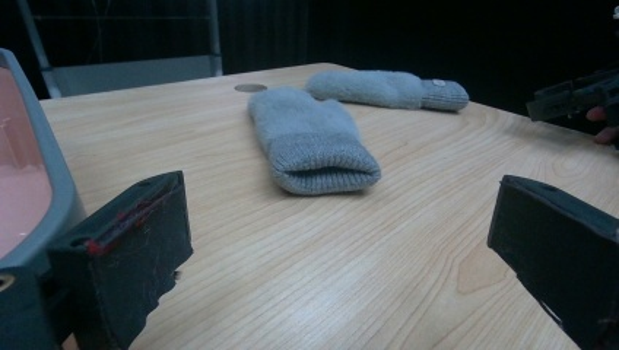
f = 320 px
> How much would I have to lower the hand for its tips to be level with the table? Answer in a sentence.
The tips are 74 millimeters up.
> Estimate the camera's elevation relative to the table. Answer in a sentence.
The camera is at 137 millimeters.
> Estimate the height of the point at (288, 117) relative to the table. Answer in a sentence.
It's 31 millimeters up.
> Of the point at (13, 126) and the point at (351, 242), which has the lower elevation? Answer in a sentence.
The point at (351, 242) is lower.
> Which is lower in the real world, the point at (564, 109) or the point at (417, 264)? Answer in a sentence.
The point at (417, 264) is lower.
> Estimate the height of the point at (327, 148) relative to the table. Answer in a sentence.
Its height is 37 millimeters.
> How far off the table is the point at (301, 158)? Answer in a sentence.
It's 33 millimeters up.
